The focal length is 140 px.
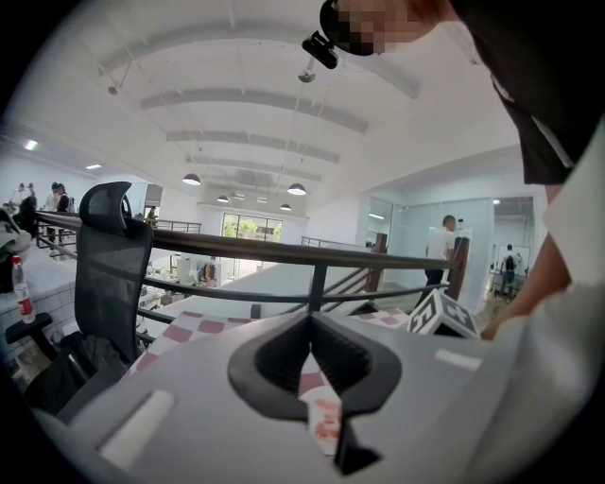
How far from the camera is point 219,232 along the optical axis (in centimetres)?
514.4

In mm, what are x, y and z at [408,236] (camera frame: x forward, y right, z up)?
(3525, 2924, 129)

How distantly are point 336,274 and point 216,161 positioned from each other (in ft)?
16.719

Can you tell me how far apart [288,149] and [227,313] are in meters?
4.107

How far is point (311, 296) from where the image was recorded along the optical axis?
0.597 metres

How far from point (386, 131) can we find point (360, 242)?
8.320 feet

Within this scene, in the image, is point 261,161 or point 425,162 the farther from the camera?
point 261,161

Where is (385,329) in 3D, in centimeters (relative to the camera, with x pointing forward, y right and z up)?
(6.5, 4.4, -4.8)

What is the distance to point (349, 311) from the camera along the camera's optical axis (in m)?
2.313

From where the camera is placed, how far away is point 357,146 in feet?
10.245

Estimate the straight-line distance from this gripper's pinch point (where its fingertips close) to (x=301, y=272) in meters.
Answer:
1.919

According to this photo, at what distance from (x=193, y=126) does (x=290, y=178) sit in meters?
3.509

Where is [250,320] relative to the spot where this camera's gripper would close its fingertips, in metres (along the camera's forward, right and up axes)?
(0.347, -0.202, -0.233)

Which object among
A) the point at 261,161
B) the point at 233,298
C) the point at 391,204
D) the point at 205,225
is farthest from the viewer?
the point at 205,225

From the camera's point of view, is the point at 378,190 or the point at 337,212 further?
the point at 337,212

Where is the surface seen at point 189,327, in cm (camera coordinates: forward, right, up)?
(33.5, -36.2, -27.1)

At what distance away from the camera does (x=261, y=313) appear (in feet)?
6.220

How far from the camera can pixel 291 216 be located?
19.055ft

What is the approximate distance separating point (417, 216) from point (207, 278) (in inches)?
311.64

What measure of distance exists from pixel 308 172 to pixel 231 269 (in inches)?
193.08

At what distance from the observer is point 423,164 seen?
1.549 metres

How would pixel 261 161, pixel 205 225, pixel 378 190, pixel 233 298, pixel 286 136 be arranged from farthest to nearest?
pixel 205 225 > pixel 261 161 > pixel 286 136 > pixel 378 190 > pixel 233 298

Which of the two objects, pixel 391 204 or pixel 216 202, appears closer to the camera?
pixel 391 204

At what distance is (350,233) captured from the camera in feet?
11.646

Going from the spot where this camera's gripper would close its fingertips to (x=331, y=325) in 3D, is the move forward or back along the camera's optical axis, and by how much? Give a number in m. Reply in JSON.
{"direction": "back", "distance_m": 0.032}

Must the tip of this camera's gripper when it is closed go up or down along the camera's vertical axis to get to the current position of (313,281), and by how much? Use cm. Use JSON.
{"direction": "down", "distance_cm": 11.6}

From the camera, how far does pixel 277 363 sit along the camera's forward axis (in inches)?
2.44
